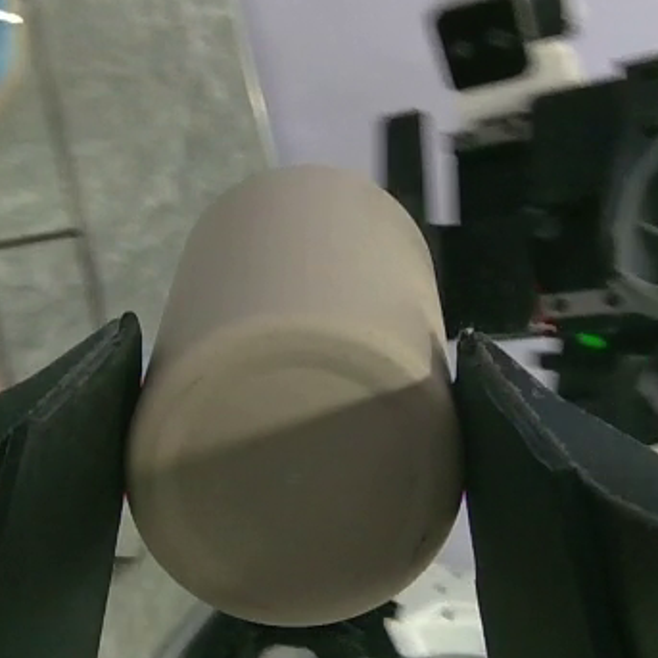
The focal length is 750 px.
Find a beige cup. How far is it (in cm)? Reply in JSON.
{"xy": [296, 442], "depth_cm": 12.5}
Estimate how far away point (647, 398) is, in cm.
38.2
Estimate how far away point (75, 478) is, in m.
0.105
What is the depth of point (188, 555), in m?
0.130
